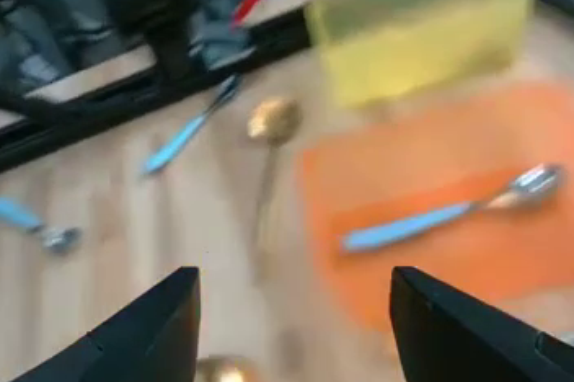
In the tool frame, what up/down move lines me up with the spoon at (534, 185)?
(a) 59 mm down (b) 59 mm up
a

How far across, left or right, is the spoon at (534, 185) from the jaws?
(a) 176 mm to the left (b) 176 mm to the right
b

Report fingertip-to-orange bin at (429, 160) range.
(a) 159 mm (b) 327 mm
b

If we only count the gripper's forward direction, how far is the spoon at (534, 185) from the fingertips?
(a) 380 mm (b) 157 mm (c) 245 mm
c

